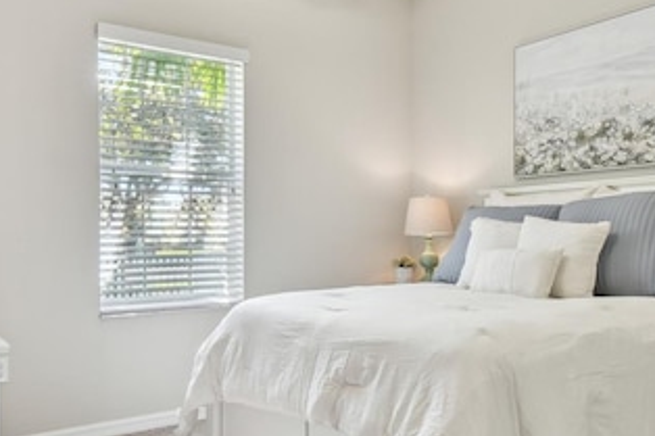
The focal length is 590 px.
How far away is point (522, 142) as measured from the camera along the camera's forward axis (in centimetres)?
360

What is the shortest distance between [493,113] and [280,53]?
1.35 meters

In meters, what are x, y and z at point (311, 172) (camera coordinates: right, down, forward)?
(-0.12, -0.28, 3.71)

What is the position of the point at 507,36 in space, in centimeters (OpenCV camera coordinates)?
(104, -107, 371)

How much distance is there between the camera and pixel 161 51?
3071 millimetres

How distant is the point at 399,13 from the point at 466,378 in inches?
131

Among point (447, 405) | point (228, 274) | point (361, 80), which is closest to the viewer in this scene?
point (447, 405)

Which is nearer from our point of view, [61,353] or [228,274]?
[61,353]

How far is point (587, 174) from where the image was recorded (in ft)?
10.9

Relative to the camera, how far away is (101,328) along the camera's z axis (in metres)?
2.84

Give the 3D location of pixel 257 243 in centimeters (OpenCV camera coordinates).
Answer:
(-43, 15, 344)

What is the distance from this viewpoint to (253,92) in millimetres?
3437

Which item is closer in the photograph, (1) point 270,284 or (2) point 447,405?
(2) point 447,405

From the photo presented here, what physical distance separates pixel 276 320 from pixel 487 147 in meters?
2.20

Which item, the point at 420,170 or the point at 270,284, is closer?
the point at 270,284

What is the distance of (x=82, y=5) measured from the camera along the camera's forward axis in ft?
9.22

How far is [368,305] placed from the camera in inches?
85.4

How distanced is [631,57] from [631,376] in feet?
6.20

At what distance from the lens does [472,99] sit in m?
3.91

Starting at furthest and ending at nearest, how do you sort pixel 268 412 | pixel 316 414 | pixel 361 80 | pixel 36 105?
pixel 361 80 > pixel 36 105 > pixel 268 412 > pixel 316 414

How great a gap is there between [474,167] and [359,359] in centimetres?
241

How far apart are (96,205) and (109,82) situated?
630 millimetres

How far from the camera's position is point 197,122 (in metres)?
3.21
